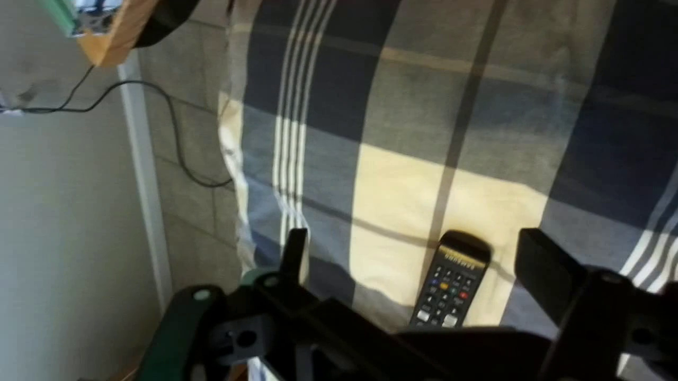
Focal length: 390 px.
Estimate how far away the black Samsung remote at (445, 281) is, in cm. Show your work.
Real size: about 4.4 cm
Edge pixels: (427, 274), (475, 294)
Apparent size = sqrt((475 - 427)^2 + (294 - 274)^2) = 52 px
Distance from the camera = focal length * real size / apparent size = 390 * 4.4 / 52 = 33.0 cm
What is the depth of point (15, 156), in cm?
126.4
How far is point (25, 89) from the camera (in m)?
1.234
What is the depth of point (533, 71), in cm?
26.6
